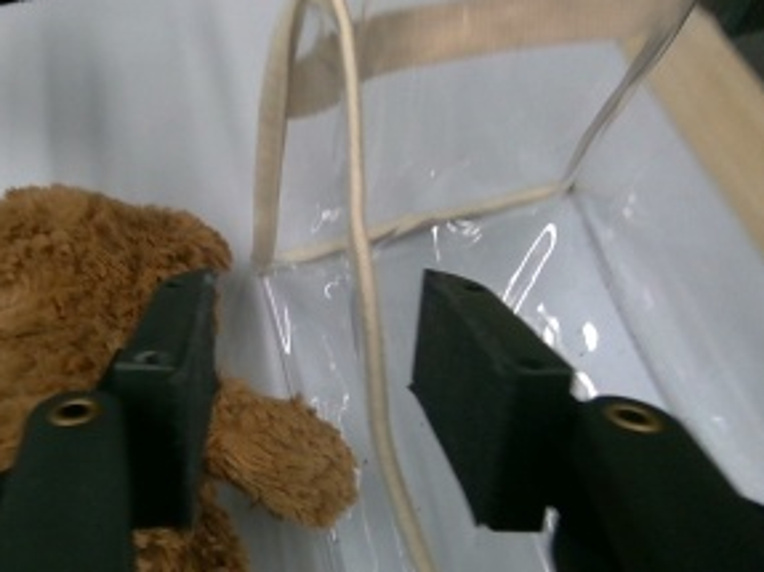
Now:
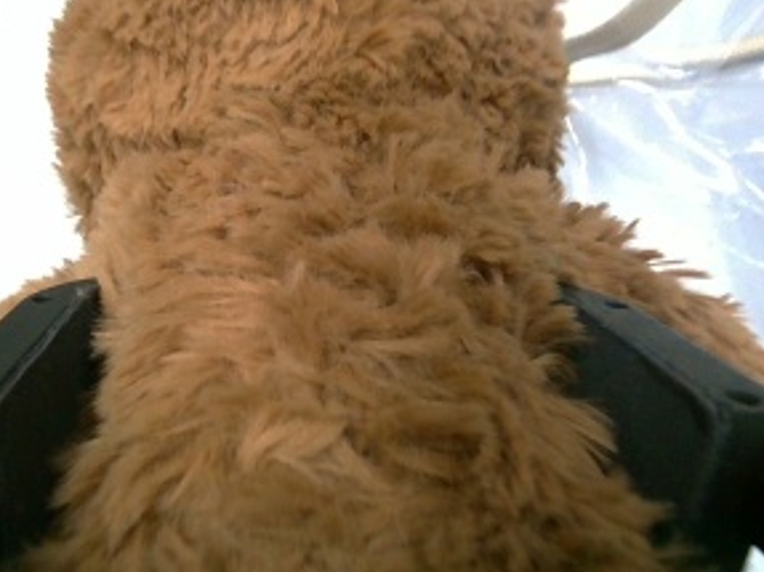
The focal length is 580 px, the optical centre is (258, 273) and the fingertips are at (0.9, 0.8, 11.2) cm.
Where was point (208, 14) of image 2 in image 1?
out of view
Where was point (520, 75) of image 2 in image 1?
[145, 298]
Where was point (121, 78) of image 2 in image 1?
out of view
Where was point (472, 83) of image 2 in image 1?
[110, 309]
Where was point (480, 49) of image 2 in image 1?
[117, 290]
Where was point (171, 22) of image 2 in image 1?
out of view
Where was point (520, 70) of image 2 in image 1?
[146, 295]
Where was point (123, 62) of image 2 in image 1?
out of view
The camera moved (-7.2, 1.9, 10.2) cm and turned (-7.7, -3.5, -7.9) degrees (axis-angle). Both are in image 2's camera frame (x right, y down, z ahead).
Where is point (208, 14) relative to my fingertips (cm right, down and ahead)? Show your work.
In image 1: out of view, so can't triangulate
Estimated depth ≈ 9.9 cm
Right of the camera = (x - centre x) * depth / focal length = (208 - 258) * 9.9 / 580 = -0.9 cm
Down from the camera = (y - centre y) * depth / focal length = (14 - 273) * 9.9 / 580 = -4.4 cm
Offset = (right, down, depth) - fingertips = (-0.9, -4.4, 9.9) - (0.9, 0.8, 11.2) = (-1.8, -5.2, -1.3) cm
Is that point where the fingertips would close? no
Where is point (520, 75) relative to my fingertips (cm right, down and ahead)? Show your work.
In image 1: (145, 298)
Lens distortion: small
Corrected for the turn = (145, 298) rotated by (7.7, 3.5, 7.9) degrees = (184, 207)
Parallax in x = 184 - 520 = -336 px
Pixels from centre = 184 - 258 = -74 px
Depth = (focal length * move right - pixels from centre * move ahead) / parallax = (580 * (-7.2) - (-74) * 10.2) / (-336) = (-4176 - (-754.8)) / (-336) = -3421.2 / (-336) = 10.2 cm
Right of the camera = (x - centre x) * depth / focal length = (520 - 258) * 10.2 / 580 = 4.6 cm
Down from the camera = (y - centre y) * depth / focal length = (75 - 273) * 10.2 / 580 = -3.5 cm
Offset = (right, down, depth) - fingertips = (4.6, -3.5, 10.2) - (0.9, 0.8, 11.2) = (3.7, -4.3, -1.0) cm
Is that point where the fingertips would close? no
